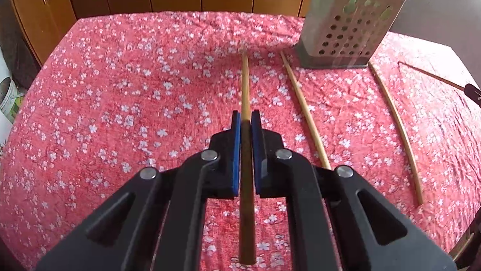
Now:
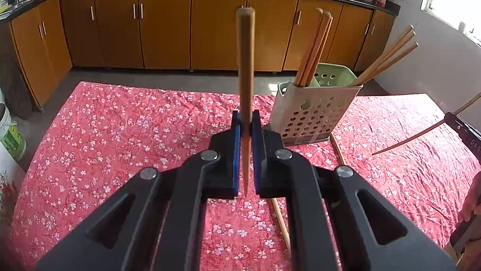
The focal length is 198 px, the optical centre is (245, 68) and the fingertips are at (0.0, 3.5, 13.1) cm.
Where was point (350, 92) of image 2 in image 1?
[394, 3]
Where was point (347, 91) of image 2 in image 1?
out of view
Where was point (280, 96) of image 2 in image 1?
out of view
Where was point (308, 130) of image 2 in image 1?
[348, 48]
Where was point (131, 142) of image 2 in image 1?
[129, 68]
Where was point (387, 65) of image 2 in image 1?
out of view
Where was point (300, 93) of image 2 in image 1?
out of view
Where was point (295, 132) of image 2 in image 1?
[333, 50]
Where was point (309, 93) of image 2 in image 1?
out of view
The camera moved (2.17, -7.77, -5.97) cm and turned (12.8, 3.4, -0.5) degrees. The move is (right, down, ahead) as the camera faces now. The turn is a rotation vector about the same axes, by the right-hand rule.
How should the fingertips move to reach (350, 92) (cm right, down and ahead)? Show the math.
Same point in image 1: (394, 3)
Lens distortion: too large to triangulate
Estimated depth: about 28.4 cm
Right of the camera: about 16.7 cm
Down from the camera: about 3.9 cm
Offset = (right, down, depth) - fingertips = (16.7, 3.9, 28.4) - (0.0, 3.5, 13.1) = (16.7, 0.4, 15.3) cm
Between the fingers? no
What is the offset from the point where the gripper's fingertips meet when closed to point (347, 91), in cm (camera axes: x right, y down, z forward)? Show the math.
Same point in image 1: out of view, so can't triangulate
Estimated depth: about 28.1 cm
Right of the camera: about 16.0 cm
Down from the camera: about 3.6 cm
Offset = (right, down, depth) - fingertips = (16.0, 3.6, 28.1) - (0.0, 3.5, 13.1) = (16.0, 0.1, 15.0) cm
Between the fingers? no
